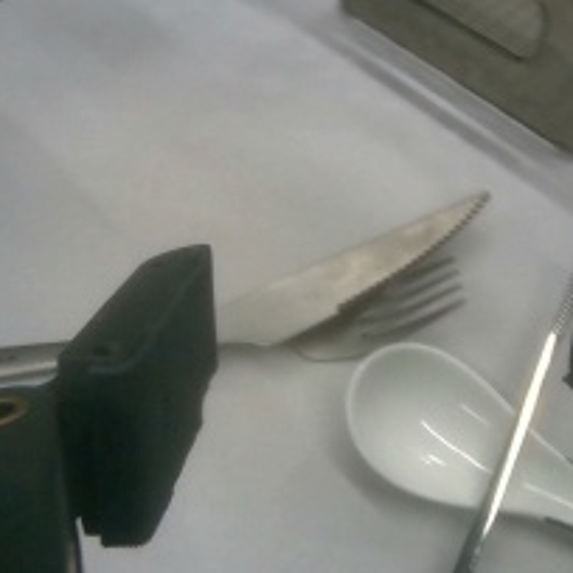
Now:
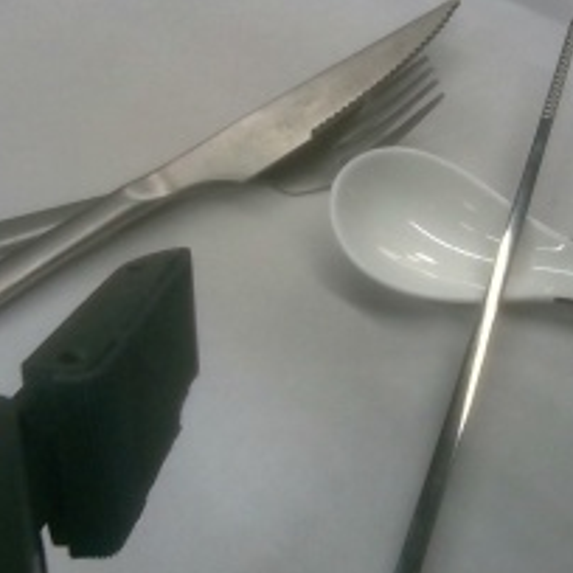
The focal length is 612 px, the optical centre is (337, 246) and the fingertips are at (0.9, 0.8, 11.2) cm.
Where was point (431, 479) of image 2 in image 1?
out of view
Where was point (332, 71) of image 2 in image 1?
[363, 248]
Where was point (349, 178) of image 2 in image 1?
[370, 370]
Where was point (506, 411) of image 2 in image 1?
out of view
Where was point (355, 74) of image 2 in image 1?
[384, 254]
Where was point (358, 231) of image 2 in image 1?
[369, 421]
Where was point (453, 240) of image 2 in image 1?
[460, 445]
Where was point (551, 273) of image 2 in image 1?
[543, 497]
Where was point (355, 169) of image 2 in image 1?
[377, 362]
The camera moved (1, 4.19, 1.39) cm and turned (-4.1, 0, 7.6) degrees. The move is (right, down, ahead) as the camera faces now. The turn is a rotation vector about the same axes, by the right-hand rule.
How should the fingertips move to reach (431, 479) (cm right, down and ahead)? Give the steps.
In image 1: out of view, so can't triangulate
Depth: about 15.3 cm
Right of the camera = (x - centre x) * depth / focal length = (431 - 337) * 15.3 / 612 = 2.4 cm
Down from the camera = (y - centre y) * depth / focal length = (479 - 246) * 15.3 / 612 = 5.8 cm
From the fingertips = (right, down, depth) - fingertips = (2.4, 5.8, 15.3) - (0.9, 0.8, 11.2) = (1.5, 5.0, 4.1) cm
Is that point where the fingertips would close? no
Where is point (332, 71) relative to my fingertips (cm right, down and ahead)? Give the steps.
In image 1: (363, 248)
Lens distortion: small
Without the rotation = (363, 248) rotated by (4.1, 0, -7.6) degrees = (360, 201)
Disparity in y = 201 - 71 = 130 px
Pixels from centre = 201 - 246 = -45 px
Depth = (focal length * move down - pixels from centre * move ahead) / disparity = (612 * 4.19 - (-45) * 1.39) / 130 = (2564.28 - (-62.55)) / 130 = 2626.83 / 130 = 20.2 cm
Right of the camera = (x - centre x) * depth / focal length = (332 - 337) * 20.2 / 612 = -0.2 cm
Down from the camera = (y - centre y) * depth / focal length = (71 - 246) * 20.2 / 612 = -5.8 cm
From the fingertips = (right, down, depth) - fingertips = (-0.2, -5.8, 20.2) - (0.9, 0.8, 11.2) = (-1.1, -6.6, 9.0) cm
Is that point where the fingertips would close? no
